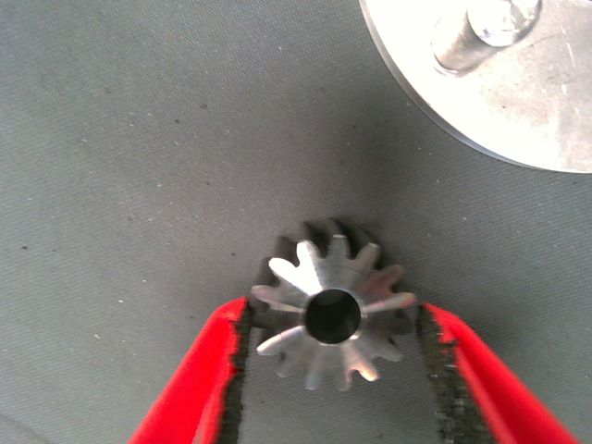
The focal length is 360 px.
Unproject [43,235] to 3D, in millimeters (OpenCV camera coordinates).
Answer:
(-79, 3, 109)

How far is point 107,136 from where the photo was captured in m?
0.10

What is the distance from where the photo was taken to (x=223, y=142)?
0.10 meters

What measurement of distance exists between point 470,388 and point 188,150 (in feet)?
0.30

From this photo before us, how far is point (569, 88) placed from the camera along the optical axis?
98 mm

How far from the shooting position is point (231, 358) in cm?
7.3

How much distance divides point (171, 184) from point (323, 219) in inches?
1.83

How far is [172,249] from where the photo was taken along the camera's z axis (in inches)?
4.35

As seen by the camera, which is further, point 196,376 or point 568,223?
point 568,223

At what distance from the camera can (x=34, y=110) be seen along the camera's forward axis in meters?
0.10

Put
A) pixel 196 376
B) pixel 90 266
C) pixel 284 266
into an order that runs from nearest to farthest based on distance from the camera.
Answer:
pixel 196 376 → pixel 284 266 → pixel 90 266

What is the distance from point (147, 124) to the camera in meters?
0.10

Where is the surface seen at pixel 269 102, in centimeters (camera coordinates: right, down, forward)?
(-0.9, -3.5, 10.3)

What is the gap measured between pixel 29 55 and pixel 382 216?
11.1 cm

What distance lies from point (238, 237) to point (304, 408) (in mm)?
63

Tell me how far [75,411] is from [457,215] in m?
0.14

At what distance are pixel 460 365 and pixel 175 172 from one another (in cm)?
8.9

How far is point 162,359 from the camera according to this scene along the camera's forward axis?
117 mm

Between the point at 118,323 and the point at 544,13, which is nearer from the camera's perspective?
the point at 544,13

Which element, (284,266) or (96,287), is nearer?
(284,266)

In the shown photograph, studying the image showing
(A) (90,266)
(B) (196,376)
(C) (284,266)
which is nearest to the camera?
(B) (196,376)

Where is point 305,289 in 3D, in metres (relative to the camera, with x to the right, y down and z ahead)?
(0.001, 0.016, 0.089)

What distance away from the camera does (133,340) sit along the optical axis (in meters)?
0.12
